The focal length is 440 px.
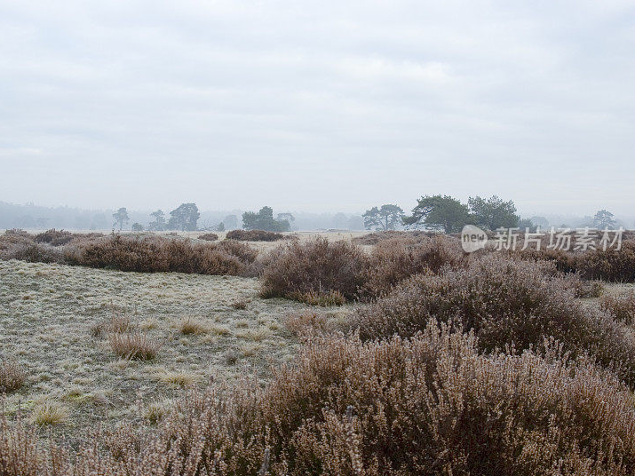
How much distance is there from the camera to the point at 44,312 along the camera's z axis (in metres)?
6.70

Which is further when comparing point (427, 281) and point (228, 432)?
point (427, 281)

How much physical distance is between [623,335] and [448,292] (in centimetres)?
163

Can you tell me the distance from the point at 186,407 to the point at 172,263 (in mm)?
10042

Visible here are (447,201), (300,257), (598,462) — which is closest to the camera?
(598,462)

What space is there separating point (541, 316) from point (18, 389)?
4882mm

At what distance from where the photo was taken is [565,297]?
462 centimetres

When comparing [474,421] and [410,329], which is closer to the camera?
[474,421]

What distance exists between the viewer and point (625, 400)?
263 centimetres

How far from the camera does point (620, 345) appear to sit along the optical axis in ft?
13.6

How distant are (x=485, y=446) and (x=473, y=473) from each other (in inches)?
5.6

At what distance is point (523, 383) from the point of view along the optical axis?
8.01 feet

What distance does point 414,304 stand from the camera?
5.00 metres

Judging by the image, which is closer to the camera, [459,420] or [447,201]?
[459,420]

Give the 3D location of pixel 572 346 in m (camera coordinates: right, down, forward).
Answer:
(2.31, 0.99, 4.08)

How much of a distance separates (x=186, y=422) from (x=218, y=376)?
185 centimetres

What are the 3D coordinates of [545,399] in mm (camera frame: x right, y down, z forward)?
(1217, 862, 2395)

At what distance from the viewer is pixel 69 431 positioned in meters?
3.07

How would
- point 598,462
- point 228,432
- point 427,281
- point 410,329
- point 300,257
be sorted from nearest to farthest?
point 598,462 → point 228,432 → point 410,329 → point 427,281 → point 300,257

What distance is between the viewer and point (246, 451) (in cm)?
221

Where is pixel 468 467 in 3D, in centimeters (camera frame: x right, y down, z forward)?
(71, 108, 209)

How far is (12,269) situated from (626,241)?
1540 centimetres

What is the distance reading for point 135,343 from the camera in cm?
479
